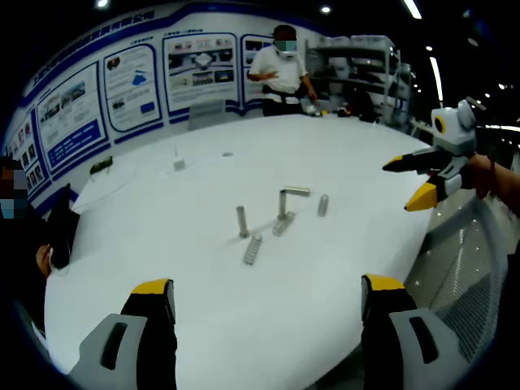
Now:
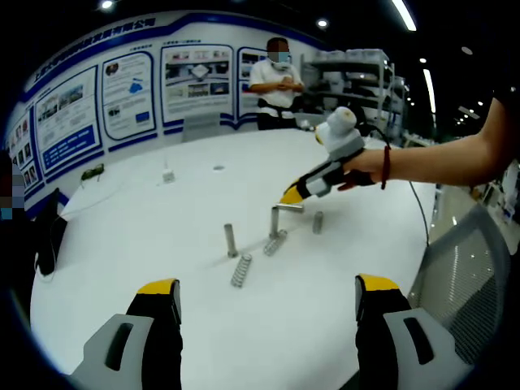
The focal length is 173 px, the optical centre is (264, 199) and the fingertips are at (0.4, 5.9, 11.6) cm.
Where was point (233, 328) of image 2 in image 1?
[245, 304]
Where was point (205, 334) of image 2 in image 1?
[218, 310]
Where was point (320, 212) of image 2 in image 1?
[326, 195]
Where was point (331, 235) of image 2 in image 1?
[337, 218]
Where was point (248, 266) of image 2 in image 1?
[259, 246]
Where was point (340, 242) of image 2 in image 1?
[345, 225]
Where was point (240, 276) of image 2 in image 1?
[252, 255]
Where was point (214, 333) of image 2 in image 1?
[226, 309]
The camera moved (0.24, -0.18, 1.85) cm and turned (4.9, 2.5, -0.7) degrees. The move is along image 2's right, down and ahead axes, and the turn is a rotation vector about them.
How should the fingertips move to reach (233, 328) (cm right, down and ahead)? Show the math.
In image 1: (245, 304)
Lens distortion: too large to triangulate
Estimated depth ≈ 15.4 cm
Right of the camera ≈ -3.5 cm
Down from the camera ≈ 14.8 cm
Offset = (right, down, depth) − fingertips = (-3.5, 14.8, 15.4) − (0.4, 5.9, 11.6) = (-3.9, 8.9, 3.8) cm
Would the fingertips close on that exact spot? no
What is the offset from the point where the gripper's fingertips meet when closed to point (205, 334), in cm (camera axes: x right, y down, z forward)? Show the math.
In image 1: (218, 310)
Lens distortion: too large to triangulate
Estimated depth ≈ 14.3 cm
Right of the camera ≈ -6.8 cm
Down from the camera ≈ 15.4 cm
Offset = (right, down, depth) − fingertips = (-6.8, 15.4, 14.3) − (0.4, 5.9, 11.6) = (-7.2, 9.5, 2.7) cm
Would the fingertips close on that exact spot? no
